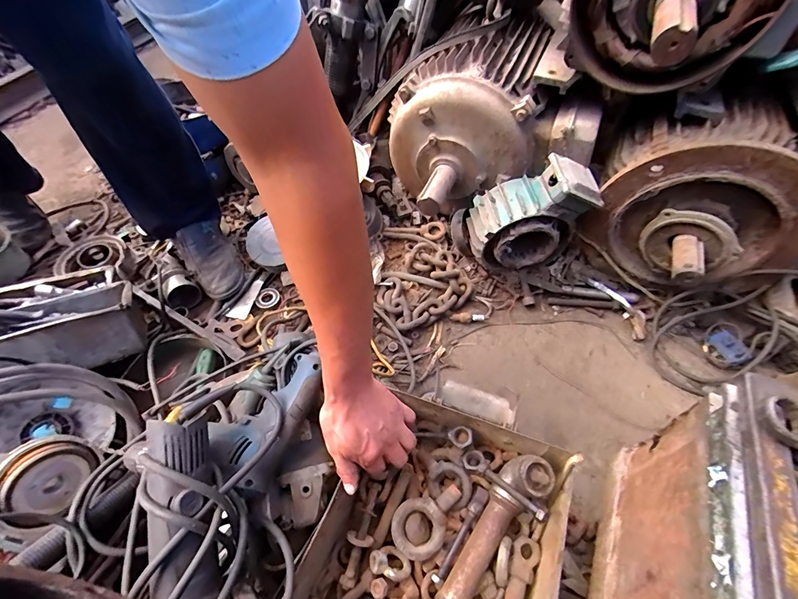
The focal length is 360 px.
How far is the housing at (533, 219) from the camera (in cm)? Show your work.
Endpoints: (470, 251), (595, 180)
Physical size ≈ 29.0 cm
Apparent size = sqrt((595 - 470)^2 + (251 - 180)^2) = 144 px
Distance from the camera = focal length * physical size / apparent size = 360 * 29.0 / 144 = 72.5 cm
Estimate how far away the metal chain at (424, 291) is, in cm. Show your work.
Endpoints: (378, 307), (448, 250)
Physical size ≈ 19.3 cm
Apparent size = sqrt((448 - 378)^2 + (307 - 250)^2) = 90 px
Distance from the camera = focal length * physical size / apparent size = 360 * 19.3 / 90 = 77.2 cm
